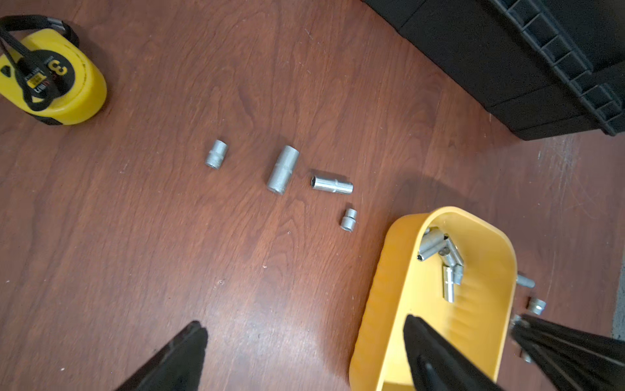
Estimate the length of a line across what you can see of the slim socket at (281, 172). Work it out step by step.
Physical size ≈ 4.8 cm
Edge pixels: (274, 192), (292, 147)
Size in the image = √((292 - 274)² + (192 - 147)²) = 48 px
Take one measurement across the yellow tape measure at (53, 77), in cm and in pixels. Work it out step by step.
Physical size ≈ 8.1 cm
Edge pixels: (53, 18), (53, 124)
Size in the image = 124 - 18 = 106 px
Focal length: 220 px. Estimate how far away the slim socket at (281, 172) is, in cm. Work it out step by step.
Depth = focal length · physical size / size in the image = 220 · 4.8 / 48 = 22.0 cm
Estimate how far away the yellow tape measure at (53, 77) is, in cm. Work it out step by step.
Depth = focal length · physical size / size in the image = 220 · 8.1 / 106 = 16.8 cm
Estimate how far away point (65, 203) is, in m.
0.181
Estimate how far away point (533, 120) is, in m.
0.324
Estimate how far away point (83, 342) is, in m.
0.184
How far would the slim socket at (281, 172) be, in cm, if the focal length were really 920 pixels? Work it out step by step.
Depth = focal length · physical size / size in the image = 920 · 4.8 / 48 = 92.0 cm
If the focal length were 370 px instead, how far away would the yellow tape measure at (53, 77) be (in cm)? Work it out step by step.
Depth = focal length · physical size / size in the image = 370 · 8.1 / 106 = 28.3 cm
